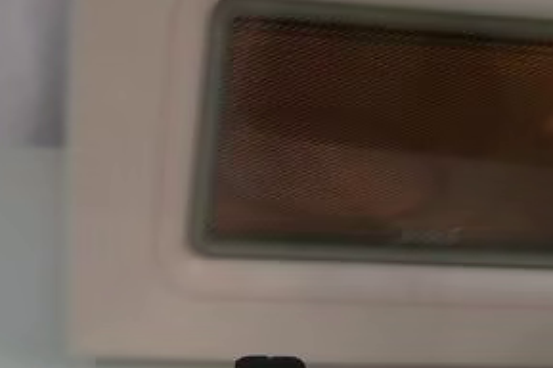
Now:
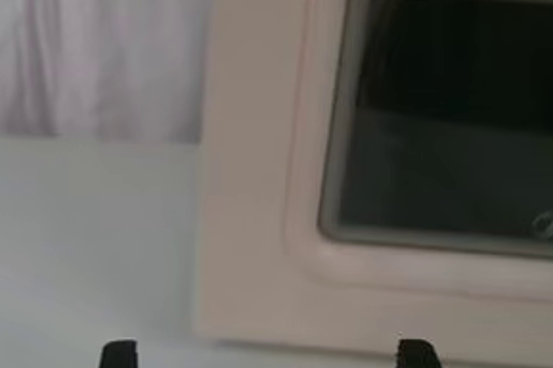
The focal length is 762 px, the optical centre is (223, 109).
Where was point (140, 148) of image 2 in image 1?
out of view
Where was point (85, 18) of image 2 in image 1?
out of view
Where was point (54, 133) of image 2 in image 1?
out of view
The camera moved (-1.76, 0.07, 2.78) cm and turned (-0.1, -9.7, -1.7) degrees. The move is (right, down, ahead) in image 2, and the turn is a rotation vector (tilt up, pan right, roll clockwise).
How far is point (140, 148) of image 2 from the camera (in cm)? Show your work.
In image 1: out of view, so can't triangulate
Depth ≈ 58.1 cm
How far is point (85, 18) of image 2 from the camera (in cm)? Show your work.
In image 1: out of view, so can't triangulate
Depth ≈ 62.2 cm
